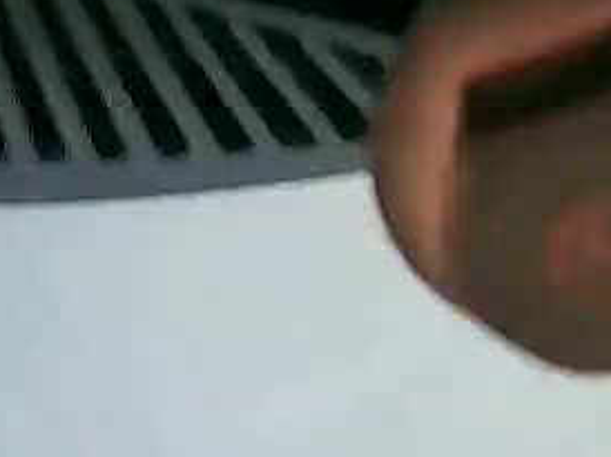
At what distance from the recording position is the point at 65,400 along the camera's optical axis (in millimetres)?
208

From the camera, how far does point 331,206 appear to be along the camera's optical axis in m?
0.257

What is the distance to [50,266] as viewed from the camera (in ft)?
0.722

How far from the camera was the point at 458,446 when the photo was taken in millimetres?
241

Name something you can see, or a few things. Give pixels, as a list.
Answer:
- sleeve [609, 210]

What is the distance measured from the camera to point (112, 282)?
8.83 inches

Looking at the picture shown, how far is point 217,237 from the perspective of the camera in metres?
0.240

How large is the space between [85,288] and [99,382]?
0.022 m

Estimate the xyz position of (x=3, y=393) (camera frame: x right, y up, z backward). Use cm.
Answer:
(-6.1, -3.3, -20.4)

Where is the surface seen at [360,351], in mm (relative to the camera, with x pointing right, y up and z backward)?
(13, -29, -241)

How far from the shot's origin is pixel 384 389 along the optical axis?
0.786 feet

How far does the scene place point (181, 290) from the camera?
0.230 meters
